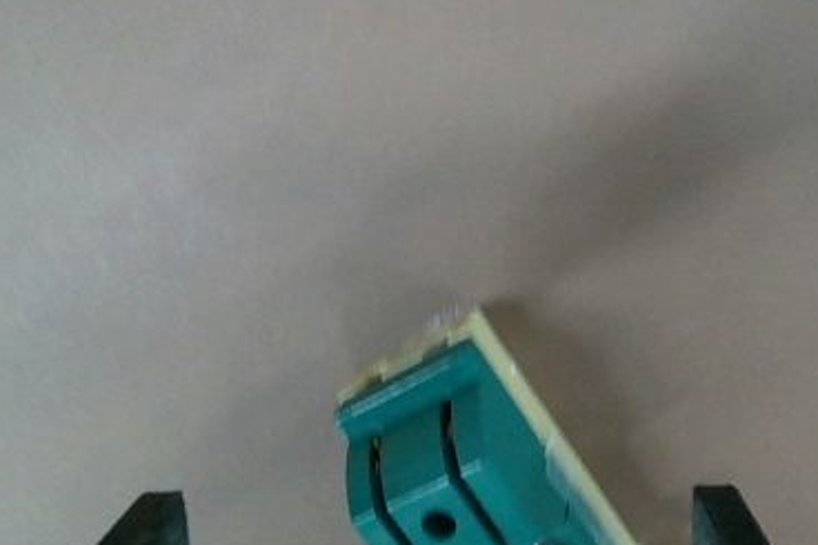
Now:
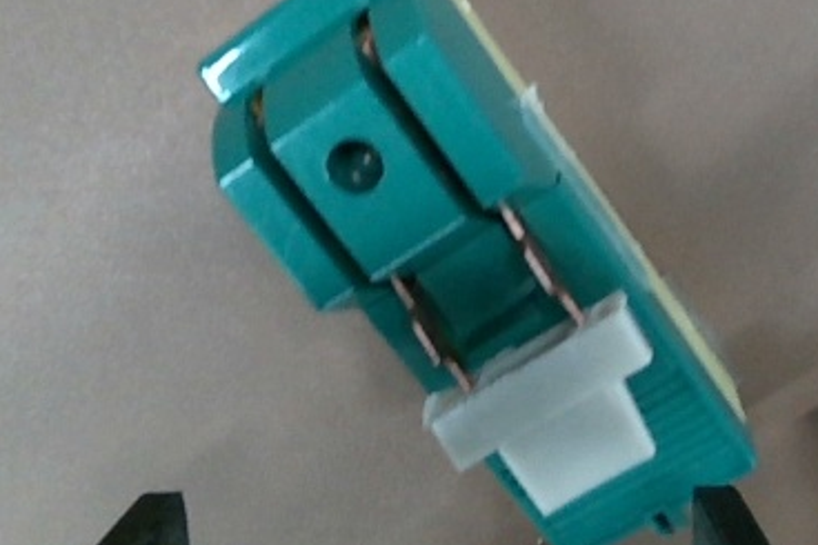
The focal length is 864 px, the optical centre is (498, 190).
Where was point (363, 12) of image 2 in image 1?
[448, 402]
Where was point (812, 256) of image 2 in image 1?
hidden
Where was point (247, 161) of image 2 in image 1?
[371, 511]
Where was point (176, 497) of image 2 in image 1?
on the gripper
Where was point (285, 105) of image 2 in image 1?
[396, 474]
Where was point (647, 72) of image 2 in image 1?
[636, 416]
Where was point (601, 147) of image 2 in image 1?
[600, 459]
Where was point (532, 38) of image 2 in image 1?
[557, 388]
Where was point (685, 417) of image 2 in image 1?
out of view
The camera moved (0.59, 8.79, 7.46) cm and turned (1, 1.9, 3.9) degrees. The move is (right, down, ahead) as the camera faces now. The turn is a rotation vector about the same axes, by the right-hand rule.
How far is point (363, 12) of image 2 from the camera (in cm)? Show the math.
Same point in image 1: (448, 402)
Lens distortion: small
Without the rotation = (448, 402) rotated by (-1, -1.9, -3.9) degrees = (434, 422)
Disparity in y = 422 − 12 = 410 px
Pixels from centre = 422 − 190 = 232 px
Depth = (focal length × move down − pixels from centre × move ahead) / disparity = (864 × 8.79 − 232 × 7.46) / 410 = (7594.56 − 1730.72) / 410 = 5863.84 / 410 = 14.3 cm
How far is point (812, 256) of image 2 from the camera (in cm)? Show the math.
Same point in image 1: hidden, so can't triangulate
Depth by eye ≈ 17.5 cm
